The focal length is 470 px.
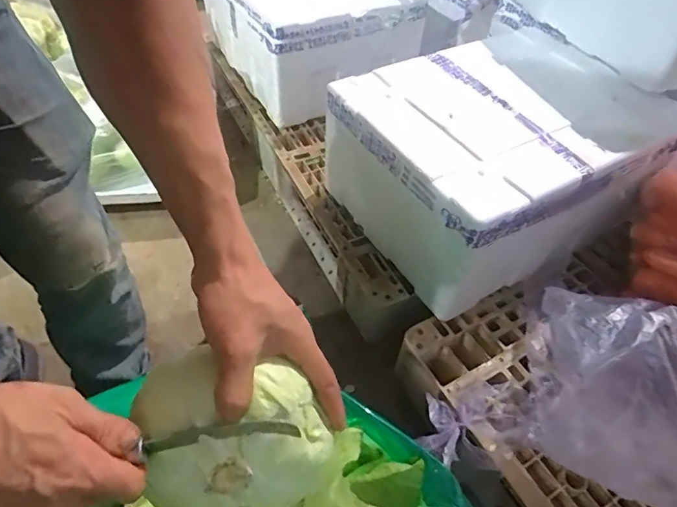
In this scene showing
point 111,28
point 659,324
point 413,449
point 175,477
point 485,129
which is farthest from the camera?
point 485,129

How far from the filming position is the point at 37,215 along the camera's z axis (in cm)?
47.7

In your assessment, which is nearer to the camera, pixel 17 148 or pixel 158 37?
pixel 158 37

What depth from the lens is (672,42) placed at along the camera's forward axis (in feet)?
2.784

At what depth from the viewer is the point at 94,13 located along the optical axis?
30.4cm

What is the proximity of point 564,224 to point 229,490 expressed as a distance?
2.172ft

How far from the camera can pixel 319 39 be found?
1034 mm

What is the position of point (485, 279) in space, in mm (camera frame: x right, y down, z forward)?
(232, 39, 751)

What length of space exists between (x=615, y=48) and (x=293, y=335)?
1.038 m

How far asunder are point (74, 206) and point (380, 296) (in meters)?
0.548

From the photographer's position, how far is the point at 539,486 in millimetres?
698

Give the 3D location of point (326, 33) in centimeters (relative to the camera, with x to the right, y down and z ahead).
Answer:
(-2.9, -50.3, 103.0)

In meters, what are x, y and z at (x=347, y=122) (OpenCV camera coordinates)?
(0.016, -0.238, 0.828)

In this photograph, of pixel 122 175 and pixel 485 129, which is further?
pixel 122 175

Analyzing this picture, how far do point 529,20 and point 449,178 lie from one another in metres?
0.610

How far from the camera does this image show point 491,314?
86.5 centimetres

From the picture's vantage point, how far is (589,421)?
2.041 feet

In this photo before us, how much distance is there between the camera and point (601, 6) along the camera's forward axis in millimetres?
965

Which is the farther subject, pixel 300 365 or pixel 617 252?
pixel 617 252

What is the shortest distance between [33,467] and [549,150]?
2.479 ft

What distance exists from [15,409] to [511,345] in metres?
0.726

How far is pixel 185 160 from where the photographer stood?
0.330m

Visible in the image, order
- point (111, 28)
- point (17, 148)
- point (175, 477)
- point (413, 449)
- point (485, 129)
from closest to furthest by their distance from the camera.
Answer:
point (111, 28) < point (175, 477) < point (17, 148) < point (413, 449) < point (485, 129)
